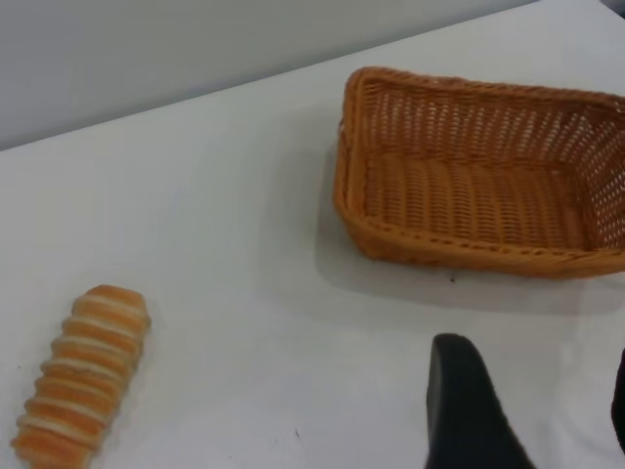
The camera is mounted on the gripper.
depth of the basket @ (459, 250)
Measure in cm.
49.7cm from the camera.

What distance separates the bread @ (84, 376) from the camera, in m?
About 0.435m.

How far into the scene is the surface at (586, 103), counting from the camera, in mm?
I'd estimate 616mm.

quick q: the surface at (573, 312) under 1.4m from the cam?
Yes

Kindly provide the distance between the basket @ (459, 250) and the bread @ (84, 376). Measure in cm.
I'd say 30.6cm.

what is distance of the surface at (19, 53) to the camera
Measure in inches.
The surface at (19, 53) sits about 22.1in away.

